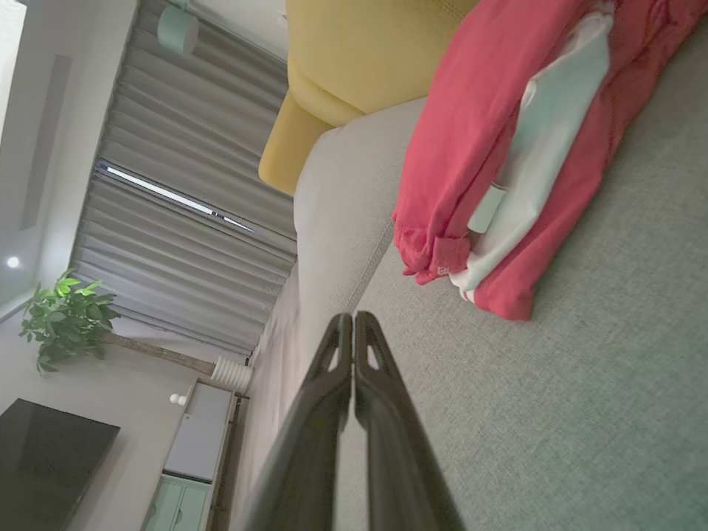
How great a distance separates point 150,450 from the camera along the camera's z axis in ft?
8.38

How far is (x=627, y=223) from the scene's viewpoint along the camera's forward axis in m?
0.16

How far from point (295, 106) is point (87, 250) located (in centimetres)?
260.0

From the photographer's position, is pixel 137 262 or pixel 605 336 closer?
pixel 605 336

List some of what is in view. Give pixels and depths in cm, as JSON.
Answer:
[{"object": "plant", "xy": [66, 316], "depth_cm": 278.4}, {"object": "dark screen", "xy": [2, 465], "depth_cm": 191.3}]

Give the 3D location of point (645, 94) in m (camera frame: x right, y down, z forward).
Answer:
(0.136, -0.080, 0.172)

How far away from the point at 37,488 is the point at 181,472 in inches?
30.59

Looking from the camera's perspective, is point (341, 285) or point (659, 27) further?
point (341, 285)

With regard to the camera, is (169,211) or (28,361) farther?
(169,211)

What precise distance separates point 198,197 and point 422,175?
368.2 cm

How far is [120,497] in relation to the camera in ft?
7.09

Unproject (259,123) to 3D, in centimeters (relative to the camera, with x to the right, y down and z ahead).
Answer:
(-86.0, -129.2, 341.6)

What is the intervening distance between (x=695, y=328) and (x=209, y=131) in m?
3.77

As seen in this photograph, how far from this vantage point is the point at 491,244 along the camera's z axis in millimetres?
199

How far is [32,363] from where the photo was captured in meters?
2.74

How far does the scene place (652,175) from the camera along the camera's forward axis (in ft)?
0.52

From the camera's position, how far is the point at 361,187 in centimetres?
70.3

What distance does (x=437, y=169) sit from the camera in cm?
22.5
